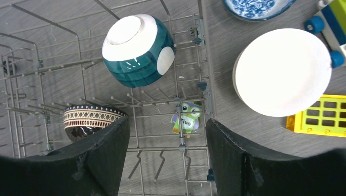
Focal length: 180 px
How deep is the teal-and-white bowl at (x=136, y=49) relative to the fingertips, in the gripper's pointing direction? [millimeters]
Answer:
about 116 mm
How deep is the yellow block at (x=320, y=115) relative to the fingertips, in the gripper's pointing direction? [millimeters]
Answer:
about 76 mm
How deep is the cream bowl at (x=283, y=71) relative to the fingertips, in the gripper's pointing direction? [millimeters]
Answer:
about 95 mm
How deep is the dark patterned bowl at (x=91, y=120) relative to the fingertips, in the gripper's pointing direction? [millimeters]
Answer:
about 71 mm
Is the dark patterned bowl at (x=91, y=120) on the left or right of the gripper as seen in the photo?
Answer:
left
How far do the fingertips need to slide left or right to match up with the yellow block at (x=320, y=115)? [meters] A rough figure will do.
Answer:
0.24 m right
